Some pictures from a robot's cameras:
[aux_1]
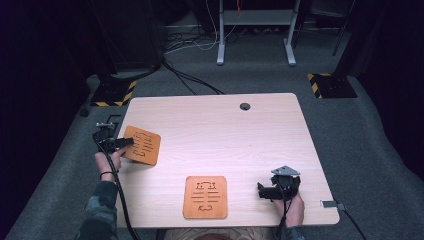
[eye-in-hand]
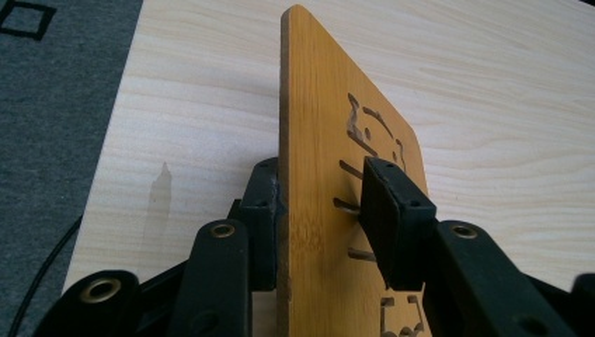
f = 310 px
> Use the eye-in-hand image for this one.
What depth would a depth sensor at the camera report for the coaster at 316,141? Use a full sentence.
The photo places the coaster at 316,141 at a depth of 3.7in.
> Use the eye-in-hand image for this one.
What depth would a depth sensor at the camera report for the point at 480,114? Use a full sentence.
Relative to the camera, the point at 480,114 sits at a depth of 9.6in.
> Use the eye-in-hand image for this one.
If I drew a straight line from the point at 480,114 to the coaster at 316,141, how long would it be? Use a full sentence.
The real-world distance between the point at 480,114 and the coaster at 316,141 is approximately 8.2in.
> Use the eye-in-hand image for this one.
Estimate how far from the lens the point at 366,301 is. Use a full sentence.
From the lens, the point at 366,301 is about 3.9in away.
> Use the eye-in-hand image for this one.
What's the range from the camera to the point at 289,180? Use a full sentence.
The distance from the camera to the point at 289,180 is 3.2in.
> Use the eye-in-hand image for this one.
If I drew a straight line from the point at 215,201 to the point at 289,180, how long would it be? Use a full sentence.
As the crow flies, the point at 215,201 to the point at 289,180 is 3.4in.
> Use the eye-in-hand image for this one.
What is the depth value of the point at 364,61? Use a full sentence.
Measured from the camera, the point at 364,61 is 8.9in away.
